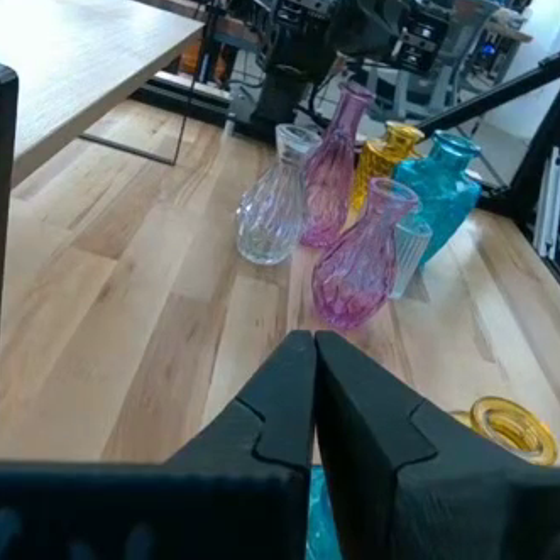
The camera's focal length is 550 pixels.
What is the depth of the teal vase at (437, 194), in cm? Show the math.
Physical size ≈ 7.8 cm
Opposite edges: (404, 161), (463, 219)
Size in the image = √((463 − 404)² + (219 − 161)²) = 83 px
Distance from the camera = focal length × physical size ÷ size in the image = 550 × 7.8 ÷ 83 = 51.7 cm
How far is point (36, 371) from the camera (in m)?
0.30
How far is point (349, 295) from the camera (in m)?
0.40
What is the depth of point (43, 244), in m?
0.40
